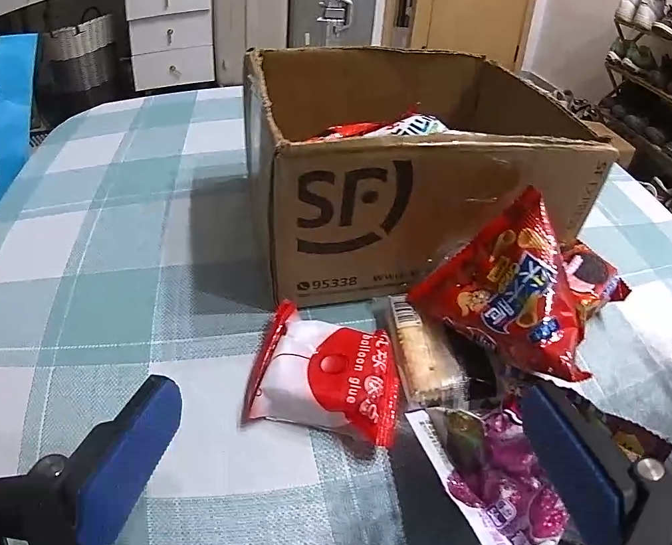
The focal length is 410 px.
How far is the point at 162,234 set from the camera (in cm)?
35.0

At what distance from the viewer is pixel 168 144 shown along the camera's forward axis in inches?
18.78

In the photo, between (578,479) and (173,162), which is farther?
(173,162)

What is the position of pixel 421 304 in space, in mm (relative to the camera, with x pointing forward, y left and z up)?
(275, -58, -22)

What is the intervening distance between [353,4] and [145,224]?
2.045 m

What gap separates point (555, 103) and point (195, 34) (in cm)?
207.5

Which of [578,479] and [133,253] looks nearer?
[578,479]

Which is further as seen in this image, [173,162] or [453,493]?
[173,162]

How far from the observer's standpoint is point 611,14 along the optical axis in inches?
68.67

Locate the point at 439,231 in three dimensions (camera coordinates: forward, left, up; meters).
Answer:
(0.267, -0.069, 0.028)

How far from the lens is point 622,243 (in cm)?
38.7

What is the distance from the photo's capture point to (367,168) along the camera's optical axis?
0.718 ft

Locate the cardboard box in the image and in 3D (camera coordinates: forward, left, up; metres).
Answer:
[430,205], at (0.249, -0.059, 0.042)

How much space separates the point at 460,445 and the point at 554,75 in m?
3.166

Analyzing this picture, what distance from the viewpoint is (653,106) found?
5.215 feet

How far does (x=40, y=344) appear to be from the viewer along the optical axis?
250 mm

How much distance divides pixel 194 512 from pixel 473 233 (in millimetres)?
253

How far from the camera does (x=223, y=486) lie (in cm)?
20.1
